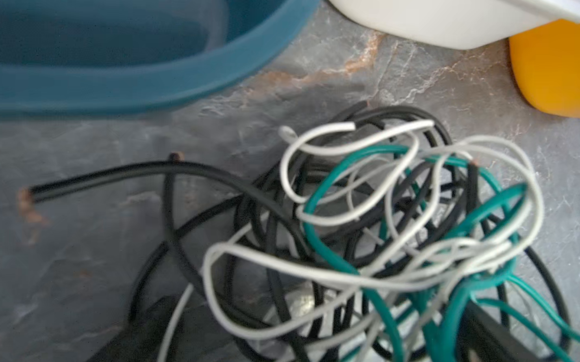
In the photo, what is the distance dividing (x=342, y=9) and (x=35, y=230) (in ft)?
0.47

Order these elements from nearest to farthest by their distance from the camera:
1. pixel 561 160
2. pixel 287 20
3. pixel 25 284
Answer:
1. pixel 287 20
2. pixel 25 284
3. pixel 561 160

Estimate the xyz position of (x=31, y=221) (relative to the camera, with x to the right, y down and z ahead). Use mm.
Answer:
(-79, 11, 91)

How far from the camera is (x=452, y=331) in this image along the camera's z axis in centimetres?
7.5

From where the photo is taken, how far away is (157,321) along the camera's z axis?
0.09m

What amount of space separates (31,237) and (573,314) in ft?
1.15

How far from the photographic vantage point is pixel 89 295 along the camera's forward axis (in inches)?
3.81

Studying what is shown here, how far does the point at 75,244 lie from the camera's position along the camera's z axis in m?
0.10

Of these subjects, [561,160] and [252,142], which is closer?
[252,142]

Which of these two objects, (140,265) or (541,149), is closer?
(140,265)

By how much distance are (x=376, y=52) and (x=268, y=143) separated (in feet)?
0.26

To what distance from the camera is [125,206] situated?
3.94 inches

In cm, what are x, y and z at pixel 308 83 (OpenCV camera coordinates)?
(0.9, -4.4, 12.7)

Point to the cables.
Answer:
(397, 238)

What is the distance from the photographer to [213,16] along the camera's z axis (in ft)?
0.35

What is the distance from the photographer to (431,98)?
0.16 m

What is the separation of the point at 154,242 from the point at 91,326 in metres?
0.03

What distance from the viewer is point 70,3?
0.295ft
